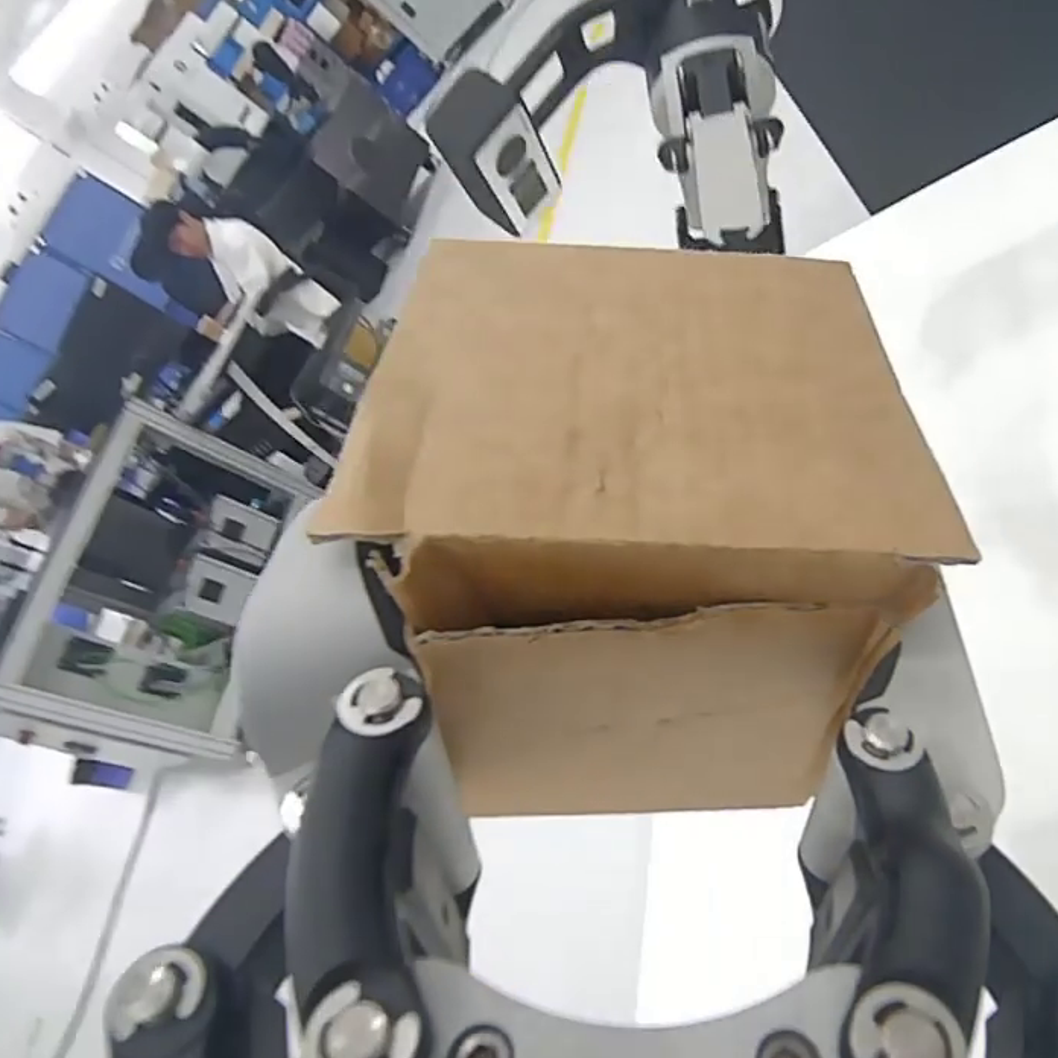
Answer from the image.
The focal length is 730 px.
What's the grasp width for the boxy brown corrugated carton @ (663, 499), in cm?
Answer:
8.1 cm
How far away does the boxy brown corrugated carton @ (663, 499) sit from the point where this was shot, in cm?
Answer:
9.2 cm
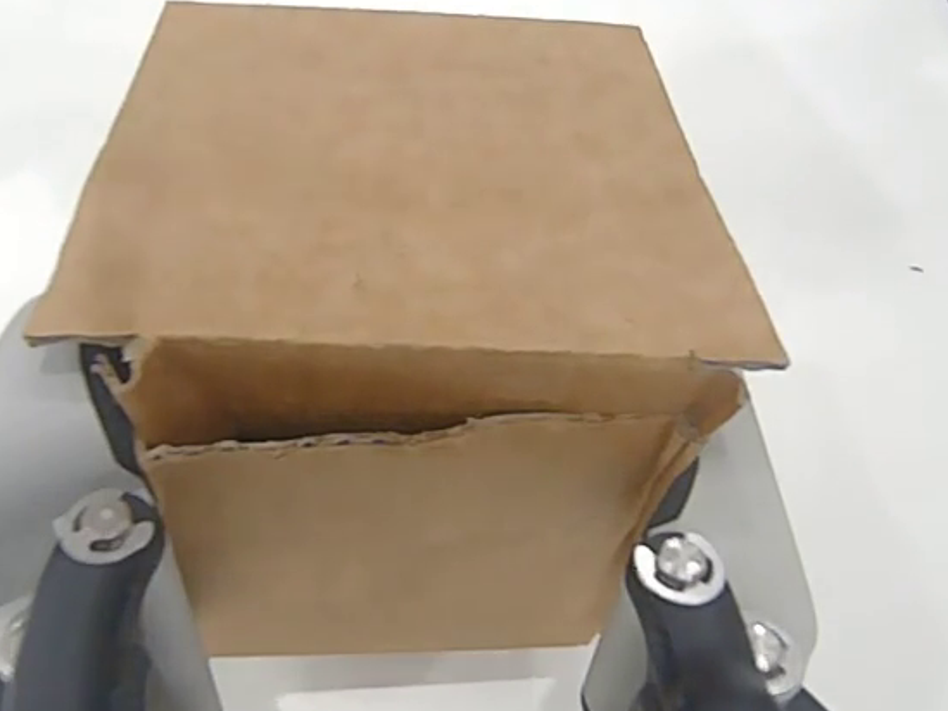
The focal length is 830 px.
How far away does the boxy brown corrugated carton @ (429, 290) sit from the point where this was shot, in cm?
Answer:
9.3 cm
